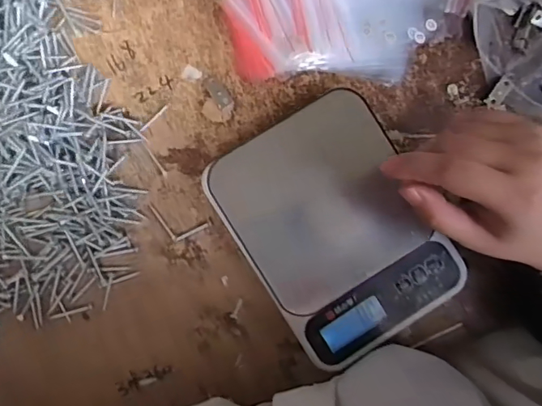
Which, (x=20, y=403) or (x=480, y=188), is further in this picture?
(x=20, y=403)

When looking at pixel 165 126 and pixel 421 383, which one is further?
pixel 165 126

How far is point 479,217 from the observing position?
0.973 ft

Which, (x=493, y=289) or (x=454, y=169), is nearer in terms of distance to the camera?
(x=454, y=169)

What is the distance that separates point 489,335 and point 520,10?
0.927 feet

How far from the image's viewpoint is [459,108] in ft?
1.42

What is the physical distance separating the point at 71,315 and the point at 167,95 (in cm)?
19.5

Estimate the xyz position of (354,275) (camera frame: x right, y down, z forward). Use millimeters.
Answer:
(64, 56, 386)

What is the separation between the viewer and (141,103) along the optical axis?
0.42 m

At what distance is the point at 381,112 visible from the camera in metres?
0.43

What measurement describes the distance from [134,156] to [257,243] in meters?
0.13

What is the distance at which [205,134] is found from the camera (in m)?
0.42

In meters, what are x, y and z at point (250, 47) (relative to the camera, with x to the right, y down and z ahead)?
(-0.016, -0.126, 0.408)

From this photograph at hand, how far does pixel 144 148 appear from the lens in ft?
1.36

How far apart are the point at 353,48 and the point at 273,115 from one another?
8.6 centimetres

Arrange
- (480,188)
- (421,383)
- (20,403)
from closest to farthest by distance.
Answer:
1. (480,188)
2. (421,383)
3. (20,403)

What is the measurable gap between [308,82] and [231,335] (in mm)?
222

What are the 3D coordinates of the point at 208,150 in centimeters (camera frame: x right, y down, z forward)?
(-5.2, -4.4, 42.0)

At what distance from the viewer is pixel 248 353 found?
0.41m

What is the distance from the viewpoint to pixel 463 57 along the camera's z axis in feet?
1.43

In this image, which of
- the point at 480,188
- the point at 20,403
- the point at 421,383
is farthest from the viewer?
the point at 20,403

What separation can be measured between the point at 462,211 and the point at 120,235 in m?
0.26

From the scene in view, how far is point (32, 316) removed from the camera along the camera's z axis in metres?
0.40
